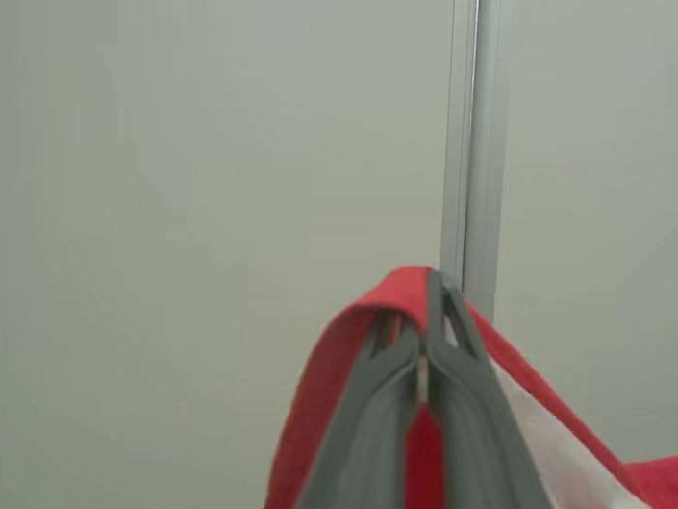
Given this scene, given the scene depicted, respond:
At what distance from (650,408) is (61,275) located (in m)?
0.66

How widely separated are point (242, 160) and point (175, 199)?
6.3 centimetres

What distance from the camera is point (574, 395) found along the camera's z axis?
0.53 meters

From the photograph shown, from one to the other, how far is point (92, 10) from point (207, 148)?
130 millimetres

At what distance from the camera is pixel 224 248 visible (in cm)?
42.8

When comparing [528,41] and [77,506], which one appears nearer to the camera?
[77,506]

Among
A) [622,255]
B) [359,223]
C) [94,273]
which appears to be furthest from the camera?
[622,255]

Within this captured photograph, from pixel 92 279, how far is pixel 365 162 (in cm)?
24.6

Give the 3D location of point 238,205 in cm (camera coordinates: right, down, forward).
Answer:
(-8.5, -4.2, 43.0)

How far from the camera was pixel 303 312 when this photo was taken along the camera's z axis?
0.45 m

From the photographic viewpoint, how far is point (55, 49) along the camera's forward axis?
392mm

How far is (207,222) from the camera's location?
0.42m

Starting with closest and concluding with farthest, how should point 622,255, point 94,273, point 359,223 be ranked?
point 94,273, point 359,223, point 622,255

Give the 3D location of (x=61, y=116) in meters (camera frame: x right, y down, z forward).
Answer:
(-0.207, -0.104, 0.395)

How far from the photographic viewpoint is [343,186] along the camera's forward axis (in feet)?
1.49

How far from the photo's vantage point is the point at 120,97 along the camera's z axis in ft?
1.33

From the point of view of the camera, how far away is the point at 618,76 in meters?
0.51

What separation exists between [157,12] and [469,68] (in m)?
0.29

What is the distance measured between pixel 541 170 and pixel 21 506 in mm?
553

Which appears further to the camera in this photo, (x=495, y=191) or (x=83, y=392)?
(x=495, y=191)

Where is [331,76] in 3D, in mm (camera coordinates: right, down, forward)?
(-7, -165, 445)

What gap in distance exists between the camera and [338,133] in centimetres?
44.9

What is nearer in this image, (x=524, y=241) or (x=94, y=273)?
(x=94, y=273)
